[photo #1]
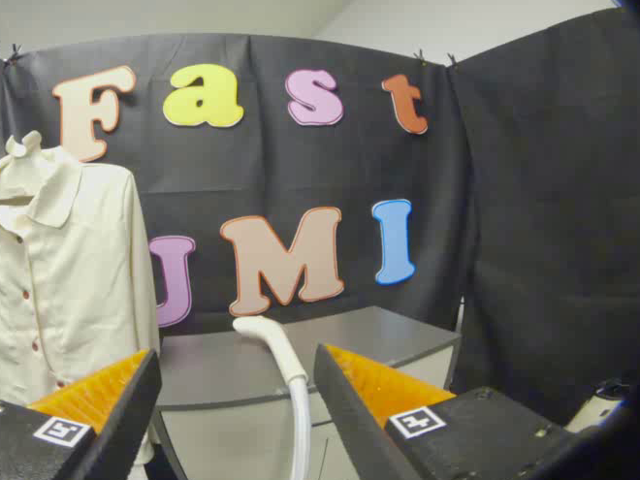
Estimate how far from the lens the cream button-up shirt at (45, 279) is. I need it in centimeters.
32.0

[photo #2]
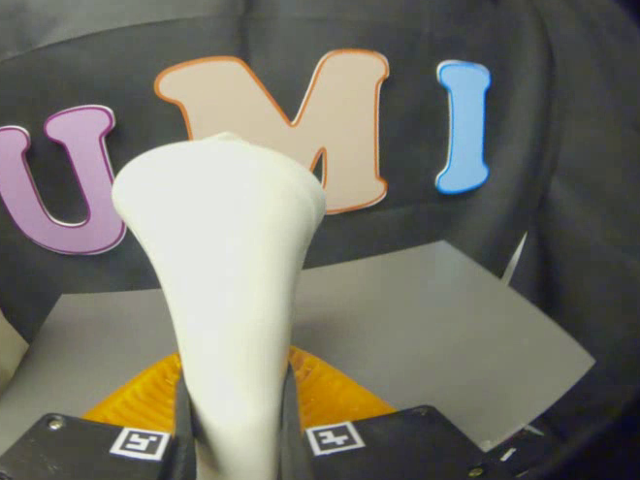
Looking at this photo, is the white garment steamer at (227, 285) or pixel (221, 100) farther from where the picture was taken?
pixel (221, 100)

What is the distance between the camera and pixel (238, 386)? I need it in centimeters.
9.3

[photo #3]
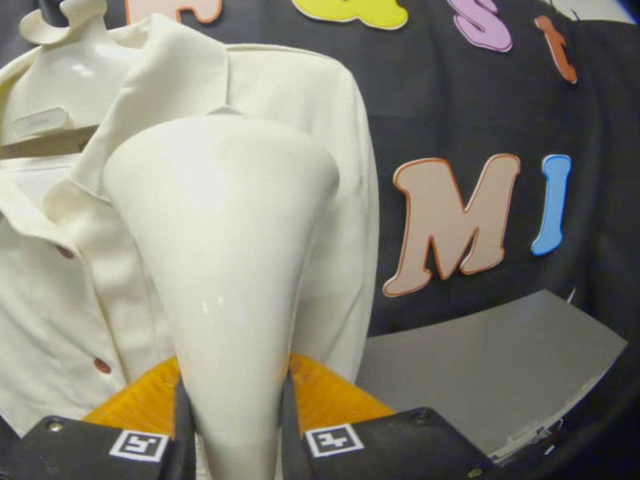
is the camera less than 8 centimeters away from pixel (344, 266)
no

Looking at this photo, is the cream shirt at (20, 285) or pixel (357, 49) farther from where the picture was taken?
pixel (357, 49)

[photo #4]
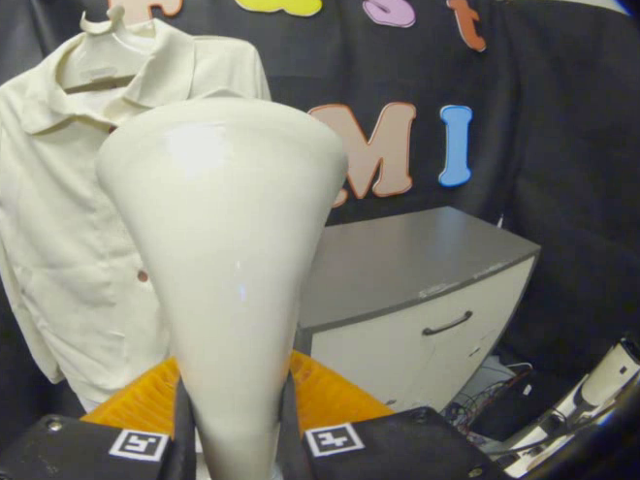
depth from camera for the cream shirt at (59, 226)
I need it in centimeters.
28.3

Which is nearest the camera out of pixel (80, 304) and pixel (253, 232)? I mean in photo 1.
pixel (80, 304)

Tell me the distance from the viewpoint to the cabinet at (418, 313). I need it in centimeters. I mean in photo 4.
45.5

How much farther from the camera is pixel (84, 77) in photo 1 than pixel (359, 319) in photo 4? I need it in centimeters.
20.6

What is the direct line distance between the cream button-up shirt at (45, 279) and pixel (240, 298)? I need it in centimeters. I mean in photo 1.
53.9

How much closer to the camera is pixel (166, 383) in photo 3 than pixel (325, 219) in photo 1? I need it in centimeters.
80.6

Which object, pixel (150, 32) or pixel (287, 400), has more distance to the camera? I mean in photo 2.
pixel (150, 32)

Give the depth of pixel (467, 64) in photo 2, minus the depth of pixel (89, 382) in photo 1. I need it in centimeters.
37.3

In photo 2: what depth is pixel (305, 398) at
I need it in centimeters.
9.9

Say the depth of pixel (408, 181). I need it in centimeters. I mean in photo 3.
56.9

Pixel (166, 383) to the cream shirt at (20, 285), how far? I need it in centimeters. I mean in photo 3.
15.4

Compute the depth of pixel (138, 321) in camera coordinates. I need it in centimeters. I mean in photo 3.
15.9

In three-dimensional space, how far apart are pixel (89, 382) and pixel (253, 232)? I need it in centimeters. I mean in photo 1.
75.0

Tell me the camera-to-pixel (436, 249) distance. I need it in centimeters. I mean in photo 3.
63.8

